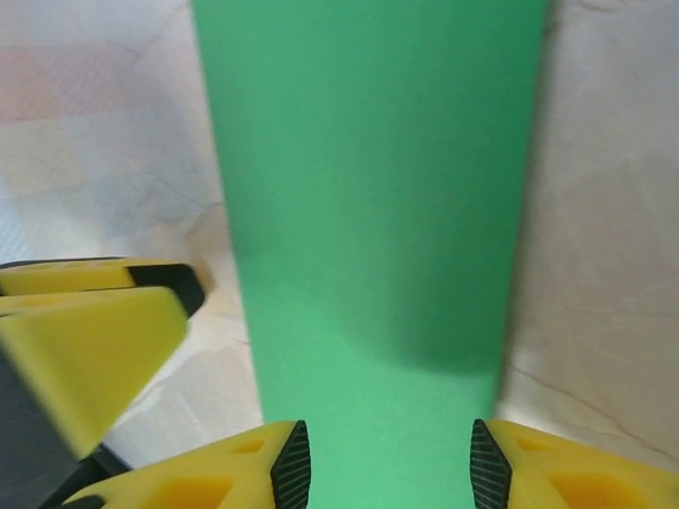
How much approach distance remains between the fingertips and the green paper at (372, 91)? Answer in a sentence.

The along-axis distance from the fingertips to the green paper at (372, 91) works out to 3.3 centimeters.

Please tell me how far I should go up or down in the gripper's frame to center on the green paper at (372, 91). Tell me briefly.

Shift 6.1 centimeters up.

